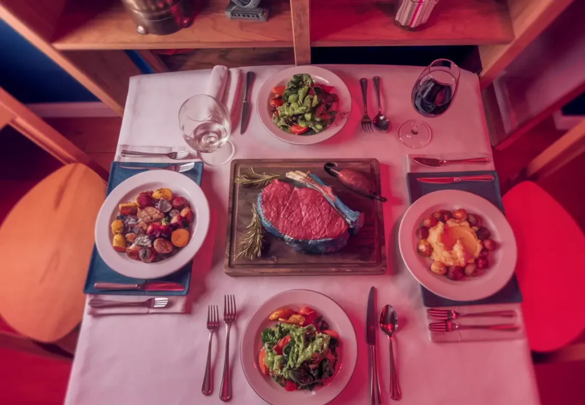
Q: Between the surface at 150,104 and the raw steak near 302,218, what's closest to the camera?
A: the raw steak near 302,218
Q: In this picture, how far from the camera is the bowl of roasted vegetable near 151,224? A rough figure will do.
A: about 96 centimeters
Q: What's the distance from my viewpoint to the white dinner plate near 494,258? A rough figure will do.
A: about 93 centimeters
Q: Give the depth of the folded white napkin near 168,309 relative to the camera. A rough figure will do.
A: about 92 centimeters
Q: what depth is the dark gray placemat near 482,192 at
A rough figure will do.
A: about 100 centimeters
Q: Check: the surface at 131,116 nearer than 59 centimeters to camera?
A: no
